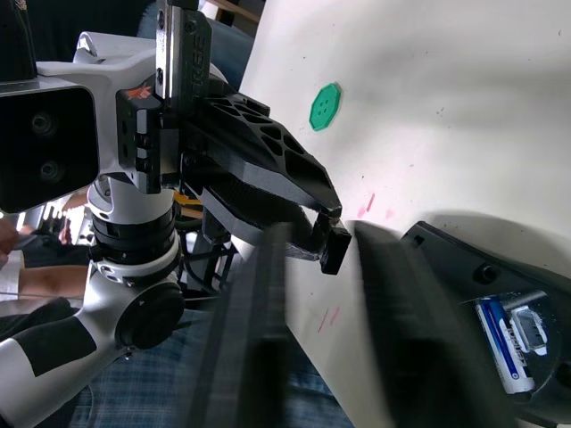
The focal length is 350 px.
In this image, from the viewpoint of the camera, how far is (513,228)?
160mm

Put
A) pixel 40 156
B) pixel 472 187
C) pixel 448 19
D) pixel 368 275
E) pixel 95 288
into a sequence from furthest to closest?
pixel 95 288
pixel 448 19
pixel 472 187
pixel 40 156
pixel 368 275

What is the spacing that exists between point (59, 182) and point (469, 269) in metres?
0.169

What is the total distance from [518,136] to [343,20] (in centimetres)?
23.7

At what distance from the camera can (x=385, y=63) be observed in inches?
10.50

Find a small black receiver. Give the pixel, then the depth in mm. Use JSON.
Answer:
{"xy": [333, 246], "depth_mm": 107}

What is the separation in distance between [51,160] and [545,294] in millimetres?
187

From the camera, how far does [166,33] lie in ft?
0.400

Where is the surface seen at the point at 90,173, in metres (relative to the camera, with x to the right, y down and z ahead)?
(-0.079, -0.016, 0.141)

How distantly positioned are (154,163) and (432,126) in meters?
0.166

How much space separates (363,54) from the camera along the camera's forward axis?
11.64 inches

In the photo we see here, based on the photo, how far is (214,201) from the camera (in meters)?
0.139

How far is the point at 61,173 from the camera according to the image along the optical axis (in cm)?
13.1

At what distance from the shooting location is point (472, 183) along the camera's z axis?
0.598 ft

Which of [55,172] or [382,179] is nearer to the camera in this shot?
[55,172]

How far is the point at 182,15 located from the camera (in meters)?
0.118

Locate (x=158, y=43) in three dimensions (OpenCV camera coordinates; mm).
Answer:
(-47, -63, 128)

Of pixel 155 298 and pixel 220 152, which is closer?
pixel 220 152
